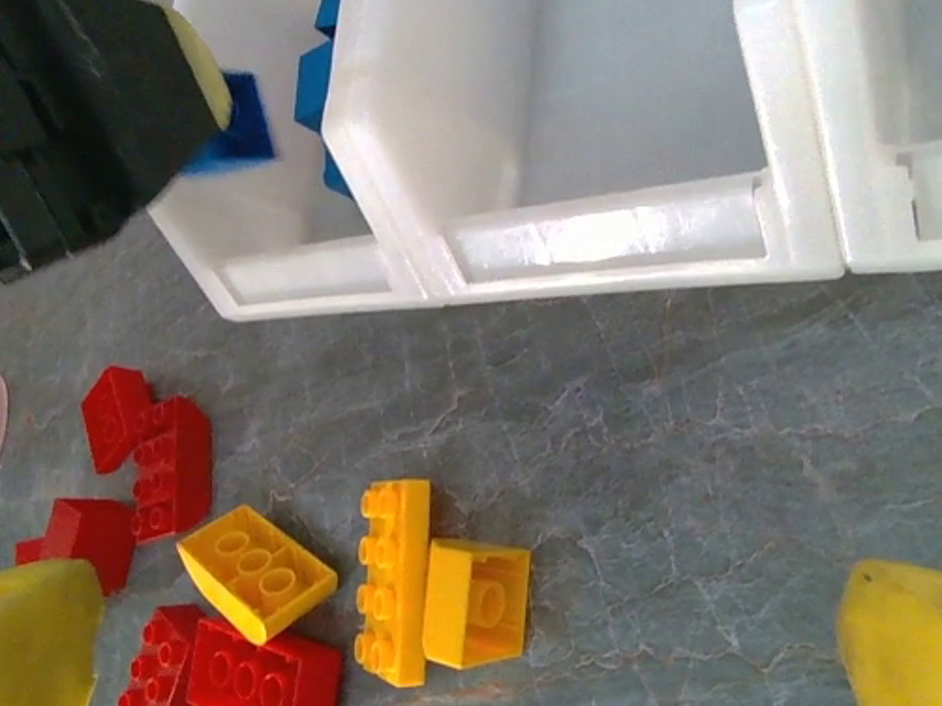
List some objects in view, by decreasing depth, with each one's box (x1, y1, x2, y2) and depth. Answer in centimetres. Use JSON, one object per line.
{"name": "red toy brick", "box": [81, 366, 152, 475], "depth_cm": 37.4}
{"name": "red toy brick", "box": [41, 499, 135, 597], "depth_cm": 35.7}
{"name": "red toy brick", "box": [133, 396, 212, 543], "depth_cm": 32.9}
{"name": "yellow toy brick", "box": [178, 505, 338, 646], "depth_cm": 28.1}
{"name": "yellow toy brick", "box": [355, 479, 430, 687], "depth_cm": 23.9}
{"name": "yellow toy brick", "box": [422, 539, 531, 670], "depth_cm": 21.2}

